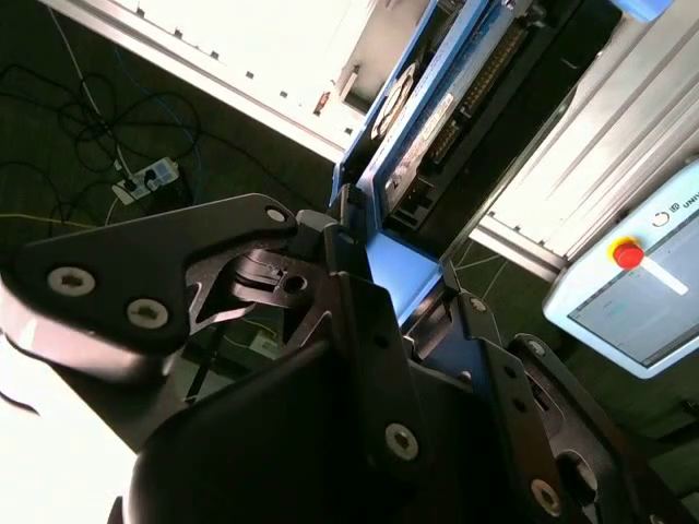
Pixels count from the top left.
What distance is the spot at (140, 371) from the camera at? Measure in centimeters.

About 6.6 centimeters.

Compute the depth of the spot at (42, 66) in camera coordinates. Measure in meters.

It's about 1.256 meters away.

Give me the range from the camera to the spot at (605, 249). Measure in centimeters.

Looks like 50.3 centimeters.

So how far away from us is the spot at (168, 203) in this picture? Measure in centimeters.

144.9 centimeters from the camera.

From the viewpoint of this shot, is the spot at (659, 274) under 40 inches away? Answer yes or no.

yes

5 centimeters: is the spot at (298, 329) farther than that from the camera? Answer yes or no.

yes

